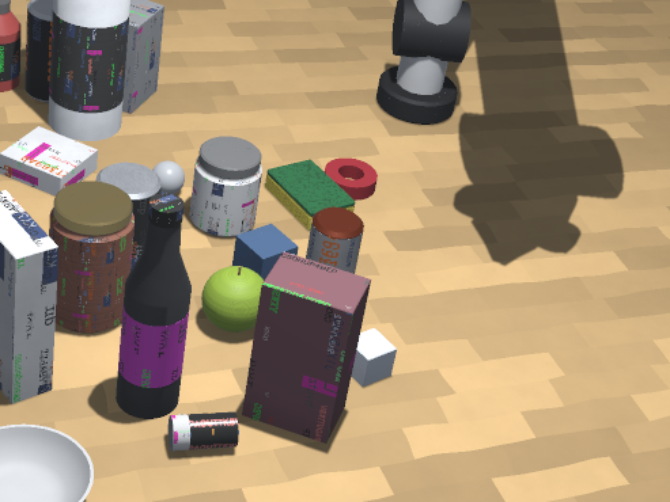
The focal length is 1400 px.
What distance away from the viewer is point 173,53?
1920 millimetres

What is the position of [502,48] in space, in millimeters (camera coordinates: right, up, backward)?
(251, 305, -2088)

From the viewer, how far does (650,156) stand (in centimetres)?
189.3

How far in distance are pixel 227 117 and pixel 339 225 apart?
0.44 meters

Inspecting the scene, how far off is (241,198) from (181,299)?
1.020ft

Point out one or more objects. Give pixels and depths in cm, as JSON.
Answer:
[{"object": "box", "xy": [10, 295], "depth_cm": 126.4}, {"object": "bottle", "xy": [90, 22], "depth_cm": 161.8}, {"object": "ball", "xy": [170, 177], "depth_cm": 162.1}]

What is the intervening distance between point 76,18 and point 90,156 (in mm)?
159

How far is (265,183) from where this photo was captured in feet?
5.53

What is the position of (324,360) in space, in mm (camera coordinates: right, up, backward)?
(-10, -101, -1295)

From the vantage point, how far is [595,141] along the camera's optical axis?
74.93 inches

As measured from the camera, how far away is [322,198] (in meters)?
1.64

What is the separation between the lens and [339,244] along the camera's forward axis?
1.41 meters

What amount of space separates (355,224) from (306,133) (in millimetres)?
408

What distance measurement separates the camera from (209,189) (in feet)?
5.11

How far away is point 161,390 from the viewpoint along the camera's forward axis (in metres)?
1.33
